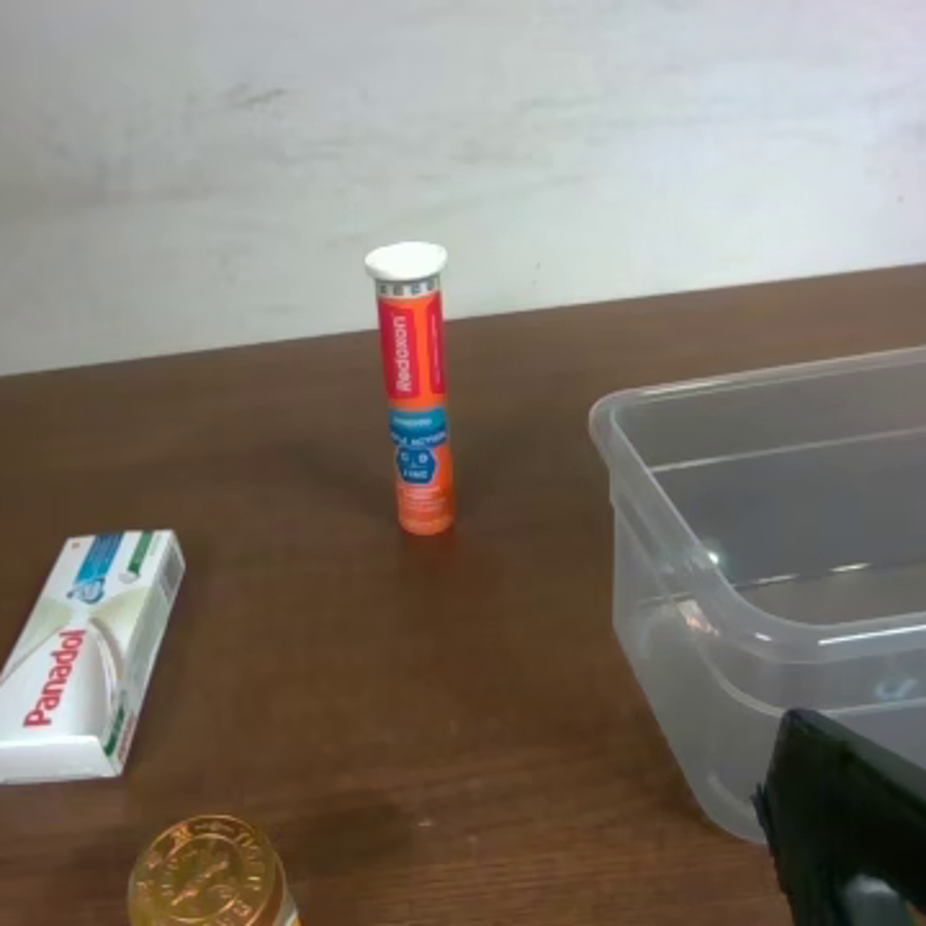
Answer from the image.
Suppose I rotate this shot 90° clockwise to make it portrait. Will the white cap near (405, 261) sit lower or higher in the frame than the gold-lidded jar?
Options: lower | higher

lower

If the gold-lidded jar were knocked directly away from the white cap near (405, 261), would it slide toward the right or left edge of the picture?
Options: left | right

left

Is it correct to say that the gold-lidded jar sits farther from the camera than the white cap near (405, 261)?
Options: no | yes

no

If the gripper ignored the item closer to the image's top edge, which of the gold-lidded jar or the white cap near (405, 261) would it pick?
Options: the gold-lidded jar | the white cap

the gold-lidded jar

